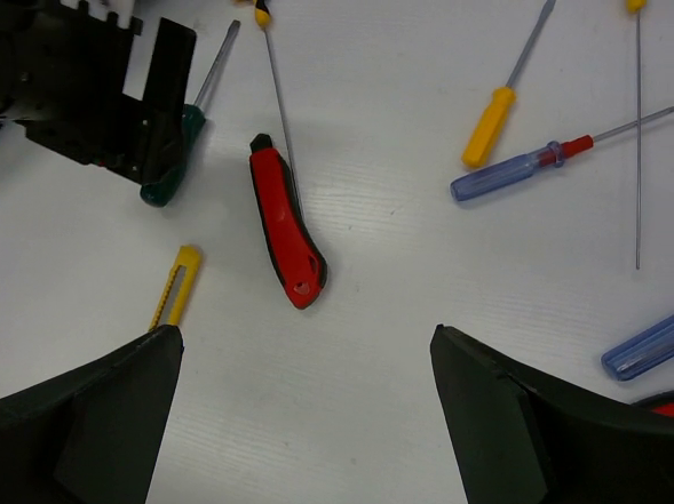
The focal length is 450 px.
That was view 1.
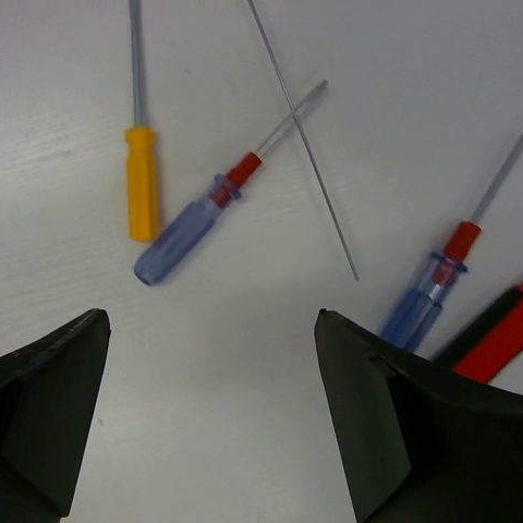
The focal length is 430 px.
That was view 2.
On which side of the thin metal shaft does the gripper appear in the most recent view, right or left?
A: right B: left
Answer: B
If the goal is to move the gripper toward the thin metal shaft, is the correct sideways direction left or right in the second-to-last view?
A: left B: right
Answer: A
